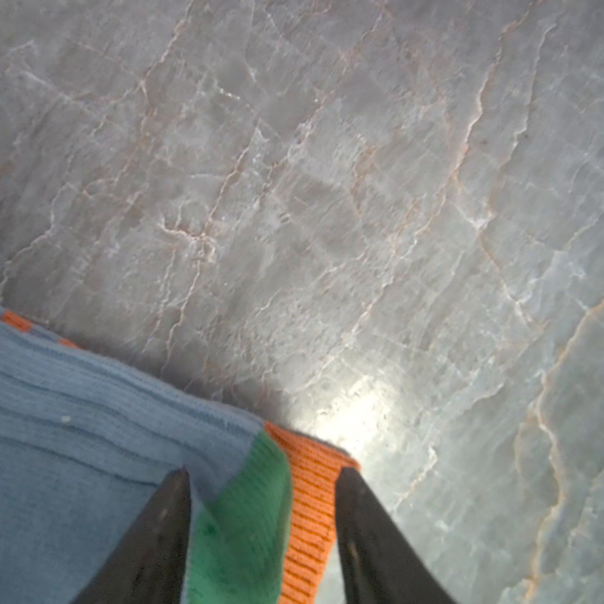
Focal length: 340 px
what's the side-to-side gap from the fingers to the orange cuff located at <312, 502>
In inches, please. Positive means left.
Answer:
-0.7
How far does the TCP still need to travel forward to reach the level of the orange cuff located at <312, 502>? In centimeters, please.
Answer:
0.8
